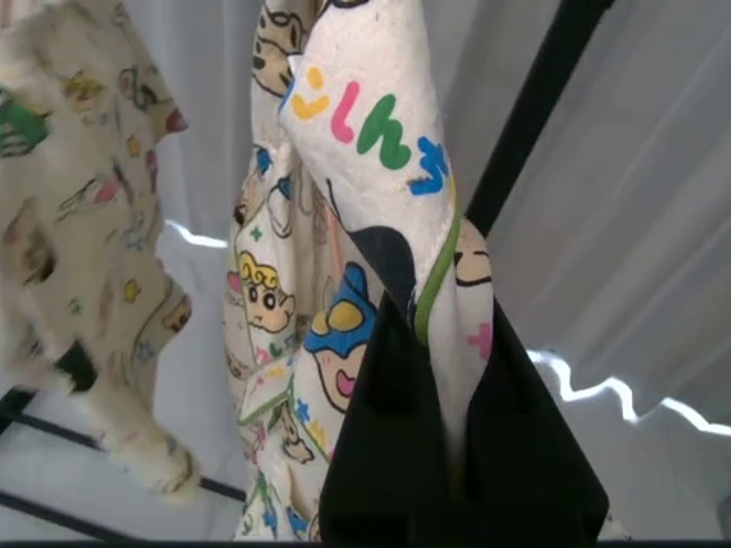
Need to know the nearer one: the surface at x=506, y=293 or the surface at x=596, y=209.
the surface at x=596, y=209
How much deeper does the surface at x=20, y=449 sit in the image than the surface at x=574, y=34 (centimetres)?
78.6 centimetres
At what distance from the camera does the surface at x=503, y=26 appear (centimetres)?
78.2 centimetres
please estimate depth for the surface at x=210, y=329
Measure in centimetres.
129.1 centimetres
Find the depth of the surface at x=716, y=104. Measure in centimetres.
79.7 centimetres
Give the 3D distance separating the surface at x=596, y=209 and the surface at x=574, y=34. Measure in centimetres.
84.7 centimetres
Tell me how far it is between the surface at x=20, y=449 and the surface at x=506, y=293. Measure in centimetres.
112.9 centimetres
